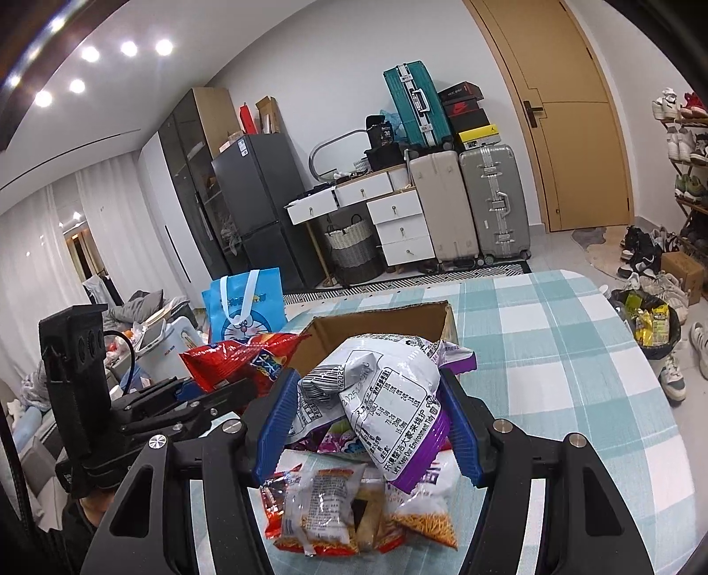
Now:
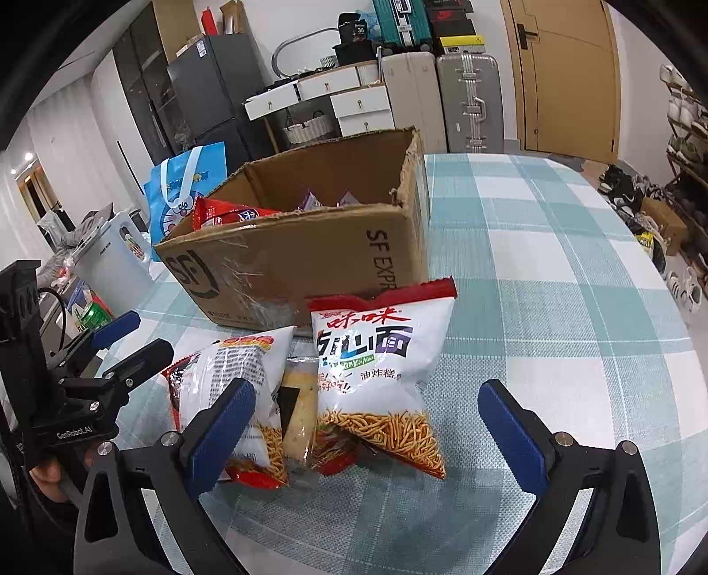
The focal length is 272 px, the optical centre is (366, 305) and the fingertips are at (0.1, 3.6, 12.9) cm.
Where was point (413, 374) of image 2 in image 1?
[440, 493]
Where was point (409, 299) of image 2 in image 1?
[440, 449]
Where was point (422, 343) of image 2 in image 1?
[446, 476]
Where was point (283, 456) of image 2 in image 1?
[356, 540]
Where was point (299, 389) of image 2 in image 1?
[367, 501]
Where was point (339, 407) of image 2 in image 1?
[397, 511]
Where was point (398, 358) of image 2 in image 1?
[432, 485]
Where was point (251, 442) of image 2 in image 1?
[338, 530]
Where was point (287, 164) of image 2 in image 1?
[348, 321]
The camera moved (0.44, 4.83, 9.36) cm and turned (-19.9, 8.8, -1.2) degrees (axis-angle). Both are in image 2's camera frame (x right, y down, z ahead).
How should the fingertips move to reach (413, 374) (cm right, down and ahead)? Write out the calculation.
In image 1: (440, 493)
Lens distortion: too large to triangulate
Estimated depth ≈ 11.4 cm
Right of the camera = (x - centre x) * depth / focal length = (413 - 366) * 11.4 / 272 = 2.0 cm
Down from the camera = (y - centre y) * depth / focal length = (374 - 305) * 11.4 / 272 = 2.9 cm
Offset = (right, down, depth) - fingertips = (2.0, 2.9, 11.4) - (0.1, 3.6, 12.9) = (1.9, -0.7, -1.5) cm
Between the fingers? maybe
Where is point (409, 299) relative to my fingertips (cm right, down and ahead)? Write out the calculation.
In image 1: (440, 449)
Lens distortion: too large to triangulate
Estimated depth ≈ 13.8 cm
Right of the camera = (x - centre x) * depth / focal length = (409 - 366) * 13.8 / 272 = 2.2 cm
Down from the camera = (y - centre y) * depth / focal length = (299 - 305) * 13.8 / 272 = -0.3 cm
Offset = (right, down, depth) - fingertips = (2.2, -0.3, 13.8) - (0.1, 3.6, 12.9) = (2.1, -3.9, 0.9) cm
Between the fingers? no
